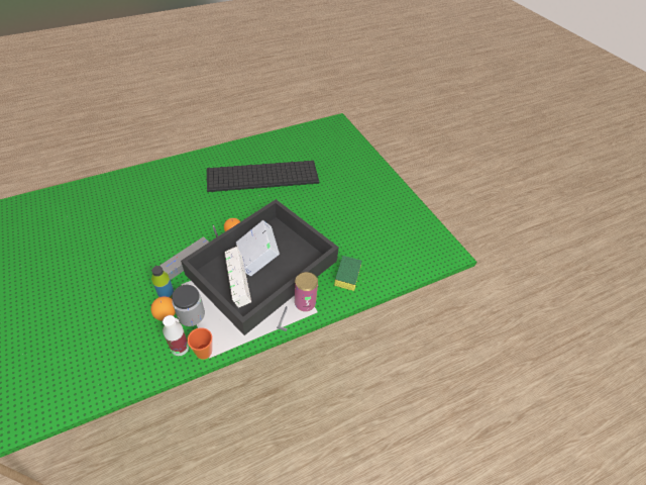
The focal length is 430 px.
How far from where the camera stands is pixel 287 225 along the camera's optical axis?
1.524m

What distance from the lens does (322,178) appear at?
5.597 ft

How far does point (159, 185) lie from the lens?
5.308 feet

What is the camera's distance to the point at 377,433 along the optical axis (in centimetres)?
197.9

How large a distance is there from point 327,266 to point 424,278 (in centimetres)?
31.8

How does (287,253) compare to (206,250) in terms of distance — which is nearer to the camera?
(206,250)

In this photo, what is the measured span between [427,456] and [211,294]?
130.9cm

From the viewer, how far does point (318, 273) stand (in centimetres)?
138.4

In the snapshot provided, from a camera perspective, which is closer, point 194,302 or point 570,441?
point 194,302

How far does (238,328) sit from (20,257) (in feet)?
2.587

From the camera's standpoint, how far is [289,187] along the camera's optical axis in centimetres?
165.9

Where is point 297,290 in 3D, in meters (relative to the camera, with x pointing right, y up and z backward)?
(-0.075, -0.138, -1.239)

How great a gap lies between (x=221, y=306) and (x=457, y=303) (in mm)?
1620

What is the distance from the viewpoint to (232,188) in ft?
5.307

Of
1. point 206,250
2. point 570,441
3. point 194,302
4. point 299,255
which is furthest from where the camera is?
point 570,441

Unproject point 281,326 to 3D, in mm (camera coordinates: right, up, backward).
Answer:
(-124, -248, -1260)

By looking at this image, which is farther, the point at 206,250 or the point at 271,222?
the point at 271,222

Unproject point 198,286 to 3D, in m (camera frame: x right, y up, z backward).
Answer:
(-0.390, -0.137, -1.318)

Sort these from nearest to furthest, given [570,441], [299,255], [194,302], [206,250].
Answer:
[194,302]
[206,250]
[299,255]
[570,441]

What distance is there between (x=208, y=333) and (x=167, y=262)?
1.046 ft

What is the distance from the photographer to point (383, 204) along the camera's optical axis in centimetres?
163.4

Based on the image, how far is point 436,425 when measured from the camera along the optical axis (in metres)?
2.027

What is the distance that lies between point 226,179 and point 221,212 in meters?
0.163
